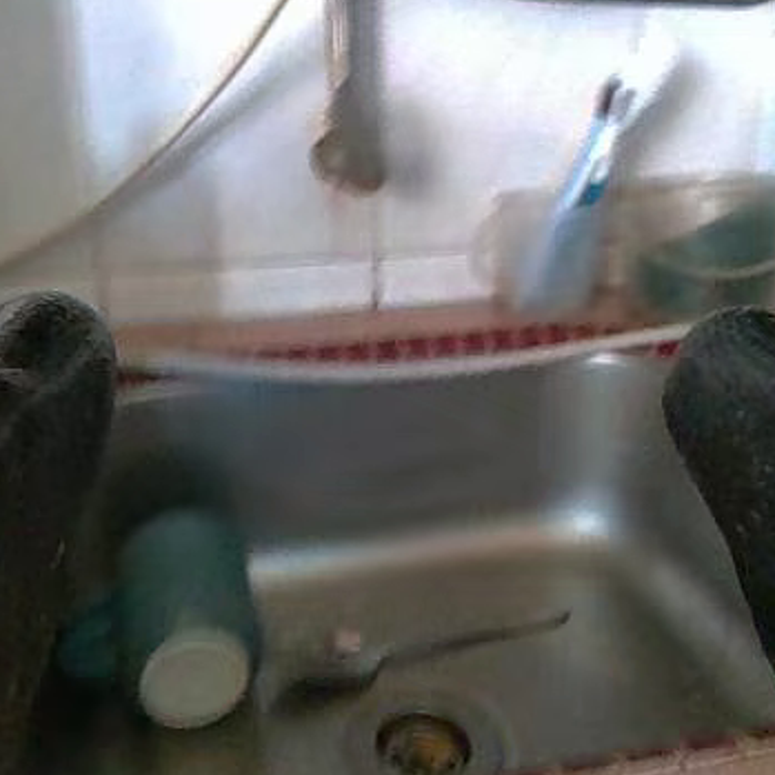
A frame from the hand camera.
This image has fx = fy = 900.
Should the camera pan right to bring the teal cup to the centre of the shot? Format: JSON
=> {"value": "no"}
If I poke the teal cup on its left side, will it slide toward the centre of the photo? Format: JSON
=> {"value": "yes"}
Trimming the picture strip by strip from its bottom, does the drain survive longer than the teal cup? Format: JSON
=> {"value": "no"}
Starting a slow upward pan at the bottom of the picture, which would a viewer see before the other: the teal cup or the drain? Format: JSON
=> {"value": "the drain"}
